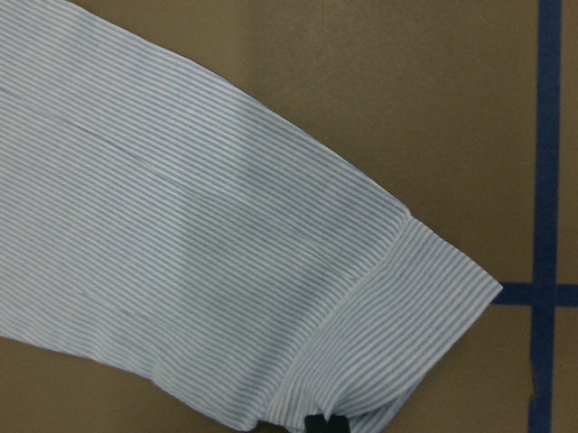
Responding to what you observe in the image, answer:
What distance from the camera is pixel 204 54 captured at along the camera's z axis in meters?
0.193

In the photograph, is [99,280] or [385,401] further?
[99,280]

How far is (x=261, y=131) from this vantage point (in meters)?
0.190

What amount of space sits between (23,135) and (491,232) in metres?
0.221

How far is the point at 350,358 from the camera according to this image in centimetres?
16.7

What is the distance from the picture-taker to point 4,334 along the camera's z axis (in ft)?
0.652

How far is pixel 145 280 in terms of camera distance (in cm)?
19.3

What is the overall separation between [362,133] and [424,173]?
3.3 centimetres

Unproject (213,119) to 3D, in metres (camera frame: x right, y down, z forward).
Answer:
(-0.035, -0.044, 0.192)

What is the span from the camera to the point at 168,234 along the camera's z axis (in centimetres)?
19.3

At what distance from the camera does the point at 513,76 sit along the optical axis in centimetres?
18.3

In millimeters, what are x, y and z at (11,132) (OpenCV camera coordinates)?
(-134, -40, 200)

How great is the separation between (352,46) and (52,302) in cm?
18.3

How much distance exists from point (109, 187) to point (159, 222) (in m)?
0.029

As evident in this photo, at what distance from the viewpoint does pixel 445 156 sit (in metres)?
0.184

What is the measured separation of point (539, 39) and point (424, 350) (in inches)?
5.64

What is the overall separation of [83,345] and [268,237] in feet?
0.331

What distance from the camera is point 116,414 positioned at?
0.195 metres

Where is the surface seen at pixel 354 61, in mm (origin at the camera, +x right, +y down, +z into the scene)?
(29, -69, 188)
